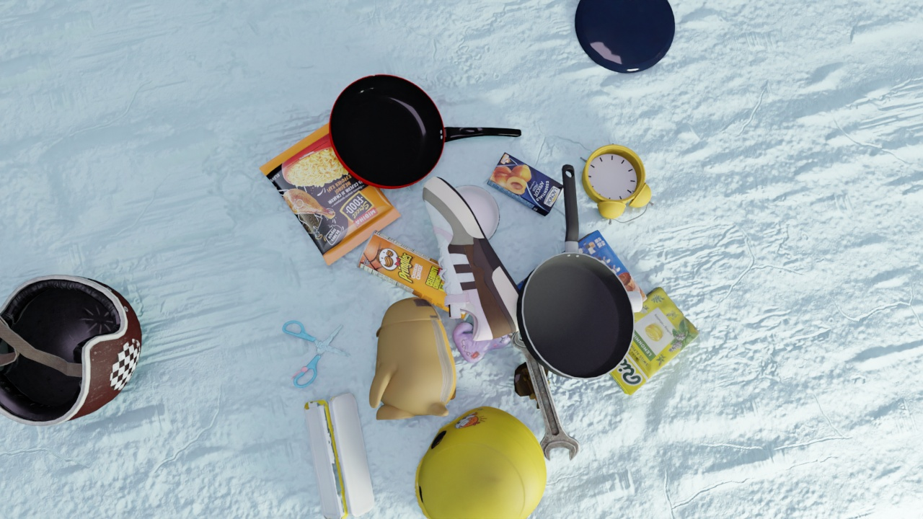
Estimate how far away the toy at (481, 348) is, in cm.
119.5
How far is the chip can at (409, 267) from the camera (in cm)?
118.0
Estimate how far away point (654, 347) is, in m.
1.187
